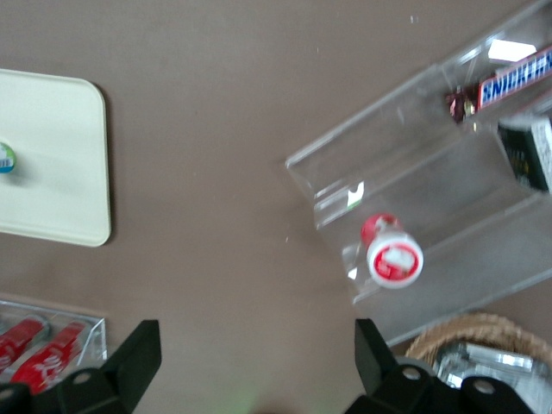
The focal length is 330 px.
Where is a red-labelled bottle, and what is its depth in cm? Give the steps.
Location: (40, 370)
Endpoints: (43, 347), (64, 369)
Span in the image = sqrt((64 - 43)^2 + (369 - 347)^2) = 30 px
Physical span ≈ 4.8 cm
Distance = focal length * physical span / span in the image = 330 * 4.8 / 30 = 52.8 cm
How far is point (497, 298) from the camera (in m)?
0.518
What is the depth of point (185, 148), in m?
0.499
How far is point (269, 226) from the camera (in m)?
0.524
